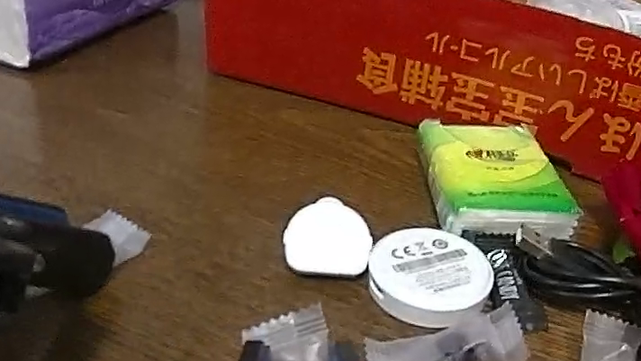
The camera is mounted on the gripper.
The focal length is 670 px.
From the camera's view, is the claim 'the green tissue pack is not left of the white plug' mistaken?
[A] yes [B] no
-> [B]
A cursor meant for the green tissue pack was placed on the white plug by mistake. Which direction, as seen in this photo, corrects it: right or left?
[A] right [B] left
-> [A]
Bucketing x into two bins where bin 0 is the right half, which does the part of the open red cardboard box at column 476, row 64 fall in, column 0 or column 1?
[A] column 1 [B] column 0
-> [B]
